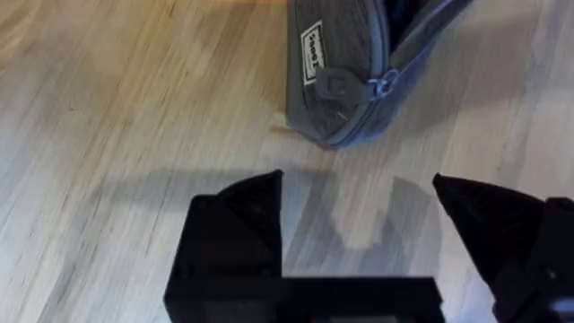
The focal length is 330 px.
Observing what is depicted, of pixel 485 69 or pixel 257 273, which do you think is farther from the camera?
pixel 485 69

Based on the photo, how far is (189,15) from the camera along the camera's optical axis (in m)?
0.248

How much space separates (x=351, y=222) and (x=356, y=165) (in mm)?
44

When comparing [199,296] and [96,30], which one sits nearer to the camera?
[199,296]

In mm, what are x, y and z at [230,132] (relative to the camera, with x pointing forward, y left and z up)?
(242, 39, 24)

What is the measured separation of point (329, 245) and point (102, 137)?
18.0 centimetres

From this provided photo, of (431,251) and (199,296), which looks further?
(431,251)

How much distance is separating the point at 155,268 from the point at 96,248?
0.042 meters

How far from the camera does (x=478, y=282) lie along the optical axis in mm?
254

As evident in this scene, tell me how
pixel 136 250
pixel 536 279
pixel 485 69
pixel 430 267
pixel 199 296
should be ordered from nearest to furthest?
pixel 199 296, pixel 536 279, pixel 136 250, pixel 430 267, pixel 485 69

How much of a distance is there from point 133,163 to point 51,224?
66 mm

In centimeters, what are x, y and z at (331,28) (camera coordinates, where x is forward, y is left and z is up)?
(19.5, -2.8, 8.1)

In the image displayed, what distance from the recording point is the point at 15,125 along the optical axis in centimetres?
22.4

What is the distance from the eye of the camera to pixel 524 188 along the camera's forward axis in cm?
26.8

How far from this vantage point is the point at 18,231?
0.217 metres

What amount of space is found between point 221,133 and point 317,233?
10.3 centimetres

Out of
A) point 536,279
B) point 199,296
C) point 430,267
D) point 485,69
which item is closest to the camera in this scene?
point 199,296

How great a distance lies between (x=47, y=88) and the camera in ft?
0.753

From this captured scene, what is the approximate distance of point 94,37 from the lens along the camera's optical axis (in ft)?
0.778

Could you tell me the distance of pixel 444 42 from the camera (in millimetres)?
273

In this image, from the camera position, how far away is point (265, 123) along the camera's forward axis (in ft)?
0.807

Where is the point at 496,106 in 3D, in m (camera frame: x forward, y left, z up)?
(0.273, -0.177, 0.049)

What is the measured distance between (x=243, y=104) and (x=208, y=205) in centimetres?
11.0
